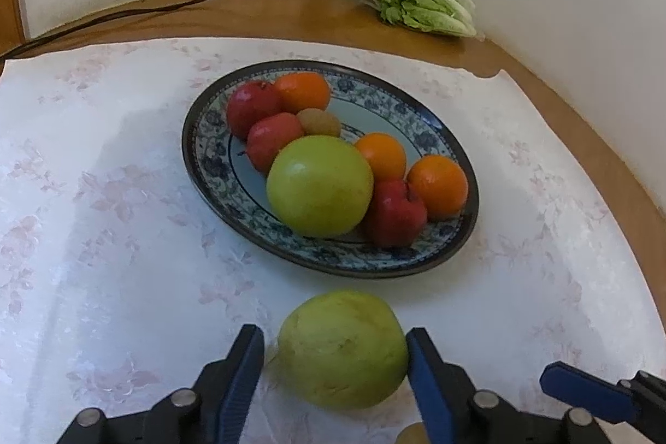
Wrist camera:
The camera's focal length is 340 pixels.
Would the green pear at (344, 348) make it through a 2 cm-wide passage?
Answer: Nope.
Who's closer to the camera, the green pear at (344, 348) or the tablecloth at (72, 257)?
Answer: green pear
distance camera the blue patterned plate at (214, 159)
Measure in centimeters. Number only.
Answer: 16.3
